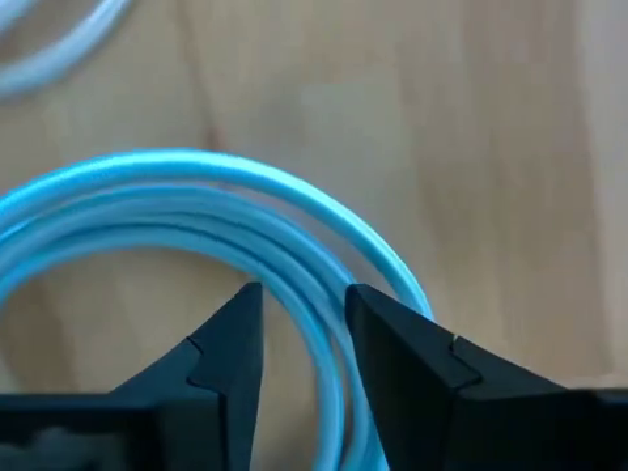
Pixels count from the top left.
Prompt: i need the depth for point (359, 408)
Response: 118 mm

Prompt: What depth would a depth sensor at the camera report for point (130, 229)?
Response: 103 mm

Prompt: Give me the direct distance from point (359, 408) to point (487, 134).
Response: 79 mm

Prompt: Looking at this photo, what's the depth of point (580, 73)?
Response: 106 mm

Prompt: Which sits closer to the camera, point (453, 348) or point (360, 175), in this frame?
Response: point (453, 348)

Prompt: What's the z-distance of point (487, 134) from the camera?
Response: 108 mm

